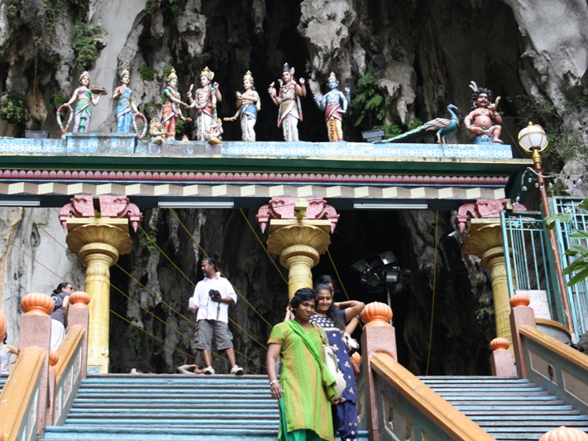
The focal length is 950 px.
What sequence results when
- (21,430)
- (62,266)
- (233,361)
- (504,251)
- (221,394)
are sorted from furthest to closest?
(62,266)
(504,251)
(233,361)
(221,394)
(21,430)

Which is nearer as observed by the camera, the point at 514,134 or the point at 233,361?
the point at 233,361

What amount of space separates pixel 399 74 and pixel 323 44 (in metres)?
1.77

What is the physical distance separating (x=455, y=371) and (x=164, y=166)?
9.20m

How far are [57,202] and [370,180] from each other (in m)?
4.94

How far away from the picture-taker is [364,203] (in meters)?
15.2

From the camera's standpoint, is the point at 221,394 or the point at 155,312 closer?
the point at 221,394

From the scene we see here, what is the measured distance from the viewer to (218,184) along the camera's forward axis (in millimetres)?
14967

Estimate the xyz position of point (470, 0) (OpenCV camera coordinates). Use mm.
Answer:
(3580, -4450, 19239)

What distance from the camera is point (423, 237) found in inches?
793

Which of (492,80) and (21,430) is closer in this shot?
(21,430)

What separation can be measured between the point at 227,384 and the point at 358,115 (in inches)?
442

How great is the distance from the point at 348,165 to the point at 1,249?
7.39 metres

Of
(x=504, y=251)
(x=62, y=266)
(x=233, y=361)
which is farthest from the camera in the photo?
(x=62, y=266)

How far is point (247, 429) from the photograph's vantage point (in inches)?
311

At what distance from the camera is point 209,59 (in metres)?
20.8

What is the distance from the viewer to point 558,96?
56.3 feet

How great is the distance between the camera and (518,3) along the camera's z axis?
1768 centimetres

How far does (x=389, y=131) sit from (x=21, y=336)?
1241 centimetres

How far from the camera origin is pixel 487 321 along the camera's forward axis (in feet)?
61.0

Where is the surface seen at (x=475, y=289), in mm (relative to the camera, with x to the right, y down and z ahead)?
(3530, 1338, 18536)

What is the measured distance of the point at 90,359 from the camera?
43.0 ft

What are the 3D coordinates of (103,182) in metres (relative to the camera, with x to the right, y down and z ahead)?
(-2.95, -0.59, 14.73)
